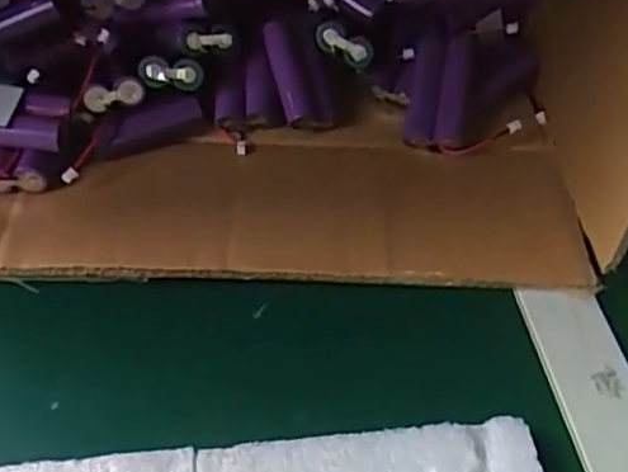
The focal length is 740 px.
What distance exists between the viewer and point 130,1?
40.1 cm

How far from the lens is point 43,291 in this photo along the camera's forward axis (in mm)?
368

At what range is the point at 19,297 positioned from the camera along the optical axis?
0.366m

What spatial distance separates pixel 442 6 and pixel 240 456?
0.315 metres

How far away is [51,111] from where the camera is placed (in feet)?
1.310

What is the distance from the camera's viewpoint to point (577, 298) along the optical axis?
1.211ft

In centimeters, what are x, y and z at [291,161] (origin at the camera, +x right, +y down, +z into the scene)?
(-1.4, -4.4, 43.9)

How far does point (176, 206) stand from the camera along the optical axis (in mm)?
425

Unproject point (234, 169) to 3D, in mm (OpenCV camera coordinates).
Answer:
(-47, -39, 430)

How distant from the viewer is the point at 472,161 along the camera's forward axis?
441mm

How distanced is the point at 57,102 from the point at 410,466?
26.2 cm

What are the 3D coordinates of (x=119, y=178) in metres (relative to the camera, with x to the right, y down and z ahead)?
(-0.108, -0.032, 0.414)

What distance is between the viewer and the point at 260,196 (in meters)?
0.435

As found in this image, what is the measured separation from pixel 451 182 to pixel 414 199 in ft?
0.081

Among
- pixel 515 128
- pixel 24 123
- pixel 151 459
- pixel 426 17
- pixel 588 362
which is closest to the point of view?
pixel 151 459

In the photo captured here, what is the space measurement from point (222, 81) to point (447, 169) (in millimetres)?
143

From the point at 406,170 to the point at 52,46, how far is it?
22.0 cm

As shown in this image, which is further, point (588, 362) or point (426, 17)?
point (426, 17)

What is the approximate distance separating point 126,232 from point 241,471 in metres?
0.170

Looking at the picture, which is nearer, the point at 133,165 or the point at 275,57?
the point at 133,165

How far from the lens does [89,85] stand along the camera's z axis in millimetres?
407

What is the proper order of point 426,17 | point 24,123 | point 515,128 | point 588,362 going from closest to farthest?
point 588,362, point 24,123, point 515,128, point 426,17
